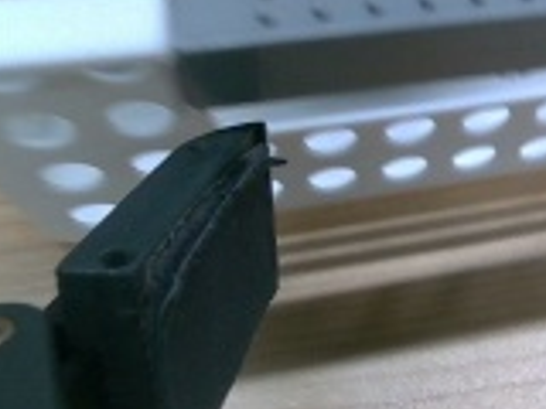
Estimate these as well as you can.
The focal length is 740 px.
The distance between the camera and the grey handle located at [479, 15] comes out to nine centimetres.
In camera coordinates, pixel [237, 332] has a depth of nine centimetres.
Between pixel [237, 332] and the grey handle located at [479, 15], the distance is five centimetres.
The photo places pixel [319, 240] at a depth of sixteen centimetres.
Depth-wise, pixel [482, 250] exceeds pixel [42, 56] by five centimetres.
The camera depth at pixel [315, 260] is sixteen centimetres.
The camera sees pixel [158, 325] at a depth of seven centimetres.
